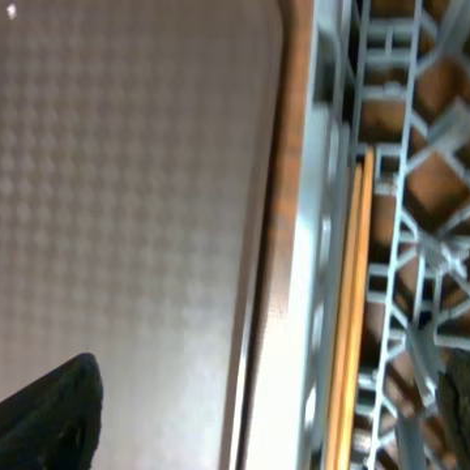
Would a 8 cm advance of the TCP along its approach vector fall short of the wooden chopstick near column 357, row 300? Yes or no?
yes
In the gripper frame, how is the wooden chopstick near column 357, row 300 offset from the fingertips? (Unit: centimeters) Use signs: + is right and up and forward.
5.1, -6.1, 12.8
